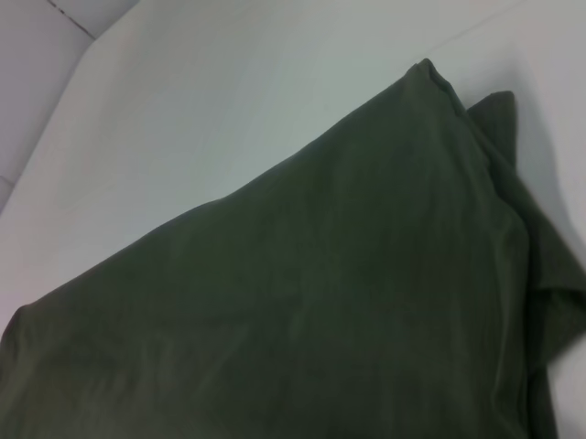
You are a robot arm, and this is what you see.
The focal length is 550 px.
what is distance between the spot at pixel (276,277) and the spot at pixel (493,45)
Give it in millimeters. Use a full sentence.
Measured in 3D, the distance from the spot at pixel (276,277) to the spot at pixel (493,45) is 192 mm.
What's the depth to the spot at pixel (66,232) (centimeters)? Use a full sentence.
The spot at pixel (66,232) sits 67.1 cm from the camera.
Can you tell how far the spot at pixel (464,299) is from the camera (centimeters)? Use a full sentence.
The estimated depth of the spot at pixel (464,299) from the camera is 25.1 cm.
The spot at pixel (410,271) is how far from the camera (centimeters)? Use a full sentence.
The camera sees the spot at pixel (410,271) at a depth of 27.9 cm.
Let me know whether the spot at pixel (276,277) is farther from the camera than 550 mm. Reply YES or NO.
NO
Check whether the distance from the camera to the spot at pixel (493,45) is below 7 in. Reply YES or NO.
NO
